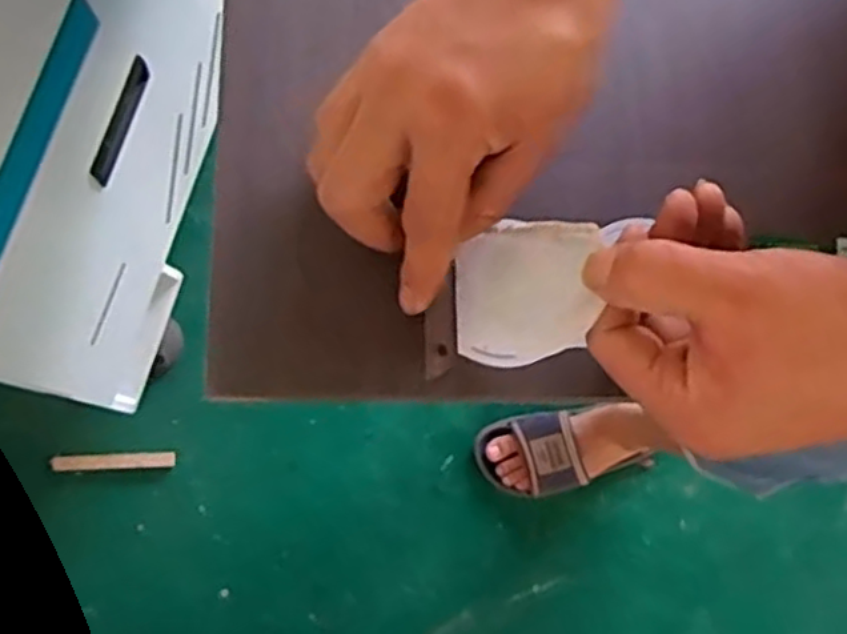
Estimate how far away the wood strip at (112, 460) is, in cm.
117.8
